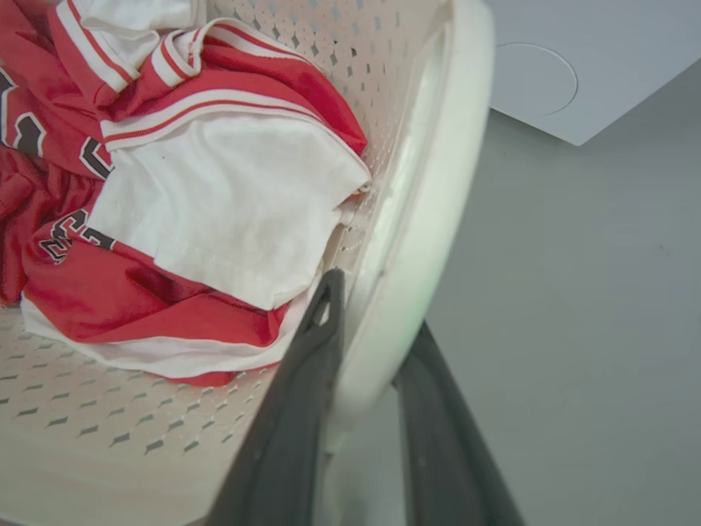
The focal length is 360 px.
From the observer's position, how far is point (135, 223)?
21.1cm

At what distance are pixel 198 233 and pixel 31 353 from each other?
0.105 metres

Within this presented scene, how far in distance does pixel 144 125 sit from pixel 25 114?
0.297 ft

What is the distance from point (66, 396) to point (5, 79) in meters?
0.224

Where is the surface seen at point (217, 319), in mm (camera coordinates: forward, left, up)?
(212, 77, -32)

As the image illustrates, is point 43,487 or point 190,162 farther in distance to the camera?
point 190,162

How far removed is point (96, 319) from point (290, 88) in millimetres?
177

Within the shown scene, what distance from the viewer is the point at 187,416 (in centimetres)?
17.4

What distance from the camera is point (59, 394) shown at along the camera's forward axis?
0.543ft

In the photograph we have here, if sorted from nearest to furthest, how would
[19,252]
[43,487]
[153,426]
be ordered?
[43,487], [153,426], [19,252]

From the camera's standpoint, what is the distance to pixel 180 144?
0.705 ft

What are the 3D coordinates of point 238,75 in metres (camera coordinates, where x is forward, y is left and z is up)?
(0.219, 0.068, 0.114)

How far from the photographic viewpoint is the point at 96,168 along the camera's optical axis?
0.225 meters

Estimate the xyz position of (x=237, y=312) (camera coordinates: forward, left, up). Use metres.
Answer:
(0.215, 0.066, -0.029)

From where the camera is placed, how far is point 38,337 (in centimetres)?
21.1

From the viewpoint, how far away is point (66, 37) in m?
0.217

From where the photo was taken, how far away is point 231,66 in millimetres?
231

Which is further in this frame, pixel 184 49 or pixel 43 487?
pixel 184 49

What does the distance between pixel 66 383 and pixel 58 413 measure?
2.5cm

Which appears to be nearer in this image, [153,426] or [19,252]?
[153,426]

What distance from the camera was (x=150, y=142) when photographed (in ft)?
0.712

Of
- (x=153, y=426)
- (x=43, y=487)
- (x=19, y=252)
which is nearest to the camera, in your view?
(x=43, y=487)

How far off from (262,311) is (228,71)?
5.79 inches
